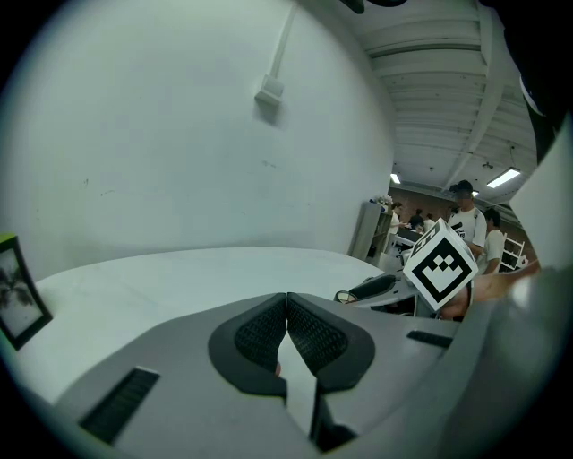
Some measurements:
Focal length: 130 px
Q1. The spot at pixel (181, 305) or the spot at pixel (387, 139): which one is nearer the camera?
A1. the spot at pixel (181, 305)

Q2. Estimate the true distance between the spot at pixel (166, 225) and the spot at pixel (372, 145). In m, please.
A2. 1.502 m

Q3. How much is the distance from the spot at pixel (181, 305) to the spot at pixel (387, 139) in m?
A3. 2.124 m

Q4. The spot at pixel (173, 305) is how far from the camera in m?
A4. 0.195 m

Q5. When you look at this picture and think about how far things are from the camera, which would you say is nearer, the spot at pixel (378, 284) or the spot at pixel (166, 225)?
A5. the spot at pixel (378, 284)

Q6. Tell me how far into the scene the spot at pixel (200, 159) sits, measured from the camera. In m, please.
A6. 0.342 m

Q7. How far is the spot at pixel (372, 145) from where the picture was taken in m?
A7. 0.988 m

